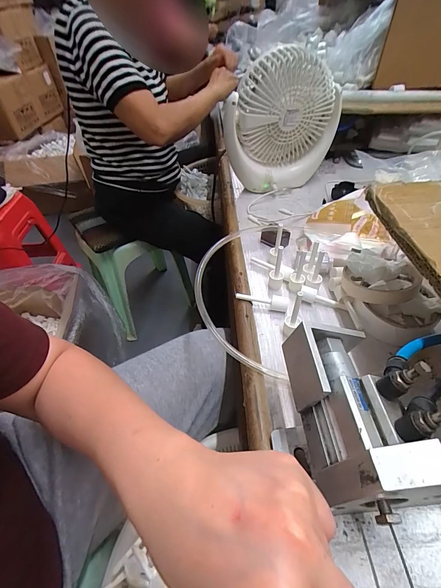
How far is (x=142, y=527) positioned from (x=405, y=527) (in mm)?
166

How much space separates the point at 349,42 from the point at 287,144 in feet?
0.752

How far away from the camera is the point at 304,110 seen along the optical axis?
18.98 inches

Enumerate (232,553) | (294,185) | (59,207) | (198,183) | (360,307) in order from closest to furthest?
1. (232,553)
2. (360,307)
3. (294,185)
4. (198,183)
5. (59,207)

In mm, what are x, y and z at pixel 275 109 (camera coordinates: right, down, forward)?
(89, -297, 475)

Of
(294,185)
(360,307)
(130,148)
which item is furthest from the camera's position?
(130,148)

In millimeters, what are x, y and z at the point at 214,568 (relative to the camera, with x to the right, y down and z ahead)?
(-2, 111, 119)

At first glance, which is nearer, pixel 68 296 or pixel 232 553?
pixel 232 553

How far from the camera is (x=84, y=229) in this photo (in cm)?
94.4

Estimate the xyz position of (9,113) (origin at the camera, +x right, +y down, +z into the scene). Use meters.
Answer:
(-1.358, -1.165, 1.905)

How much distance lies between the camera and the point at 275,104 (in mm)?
465

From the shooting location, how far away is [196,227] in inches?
35.70

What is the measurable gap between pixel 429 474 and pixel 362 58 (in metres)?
0.748

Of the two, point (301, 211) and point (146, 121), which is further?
point (146, 121)

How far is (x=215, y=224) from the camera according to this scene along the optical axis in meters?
0.906

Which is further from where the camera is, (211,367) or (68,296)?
(68,296)

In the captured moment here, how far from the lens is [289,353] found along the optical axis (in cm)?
24.6

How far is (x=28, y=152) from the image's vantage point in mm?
1770

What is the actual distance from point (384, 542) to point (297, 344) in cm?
13.4

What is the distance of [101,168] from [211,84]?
35.8 cm

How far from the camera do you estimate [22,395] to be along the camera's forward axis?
25.5 centimetres

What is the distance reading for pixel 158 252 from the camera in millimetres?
1420

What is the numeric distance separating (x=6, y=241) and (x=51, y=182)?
781 mm
